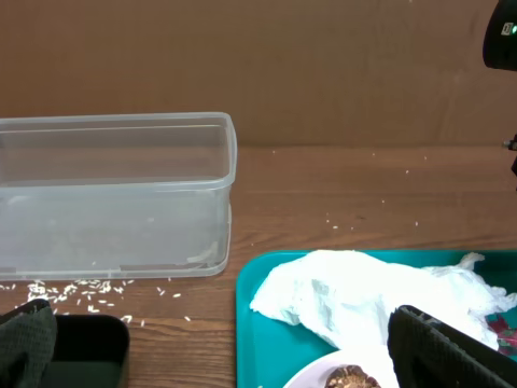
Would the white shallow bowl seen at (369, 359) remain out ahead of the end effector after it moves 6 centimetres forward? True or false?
True.

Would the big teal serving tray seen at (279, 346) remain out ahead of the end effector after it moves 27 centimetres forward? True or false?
False.

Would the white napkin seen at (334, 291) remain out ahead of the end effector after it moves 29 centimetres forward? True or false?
False.

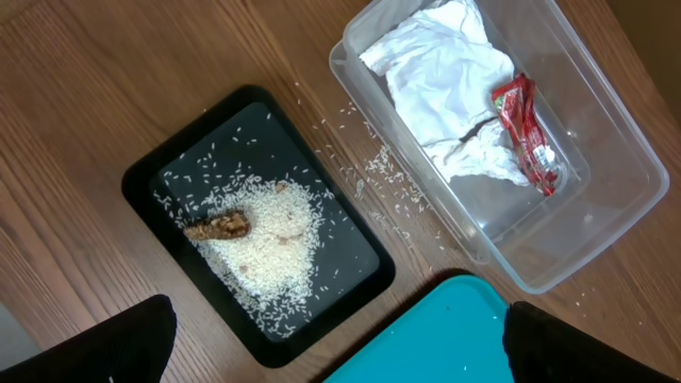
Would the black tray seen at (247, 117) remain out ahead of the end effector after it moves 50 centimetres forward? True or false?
False.

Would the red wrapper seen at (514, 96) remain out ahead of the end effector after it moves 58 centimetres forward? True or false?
False.

